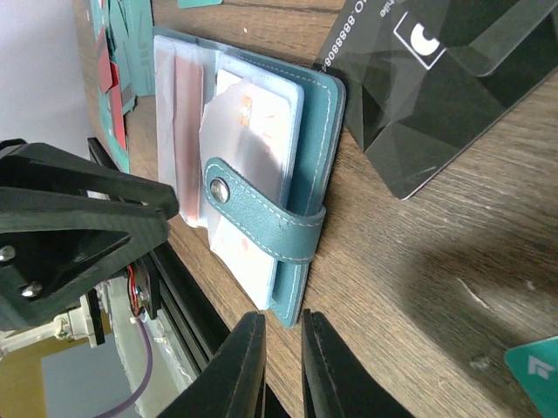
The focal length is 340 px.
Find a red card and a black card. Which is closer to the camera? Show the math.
Red card: pixel (115, 93), depth ≈ 34.4 cm
Black card: pixel (423, 97), depth ≈ 8.2 cm
Compare the depths: 8.2 < 34.4
Closer to the camera: black card
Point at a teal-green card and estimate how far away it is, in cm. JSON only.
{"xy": [532, 361], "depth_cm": 7.3}
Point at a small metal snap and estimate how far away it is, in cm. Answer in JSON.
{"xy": [218, 186], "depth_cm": 12.7}
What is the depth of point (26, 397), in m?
2.930
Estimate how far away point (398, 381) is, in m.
0.106
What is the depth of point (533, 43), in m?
0.062
